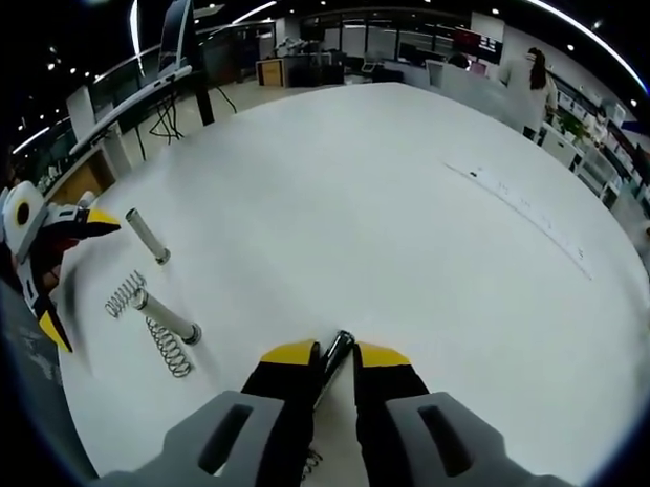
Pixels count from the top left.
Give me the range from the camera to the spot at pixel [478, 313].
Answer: 13.0 centimeters
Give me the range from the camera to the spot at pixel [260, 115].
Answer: 40.0 centimeters
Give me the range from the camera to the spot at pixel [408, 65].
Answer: 290.1 centimeters
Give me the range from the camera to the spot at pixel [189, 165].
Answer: 27.9 centimeters
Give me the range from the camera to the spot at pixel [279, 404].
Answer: 5.4 centimeters
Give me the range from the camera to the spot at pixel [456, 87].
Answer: 69.2 centimeters
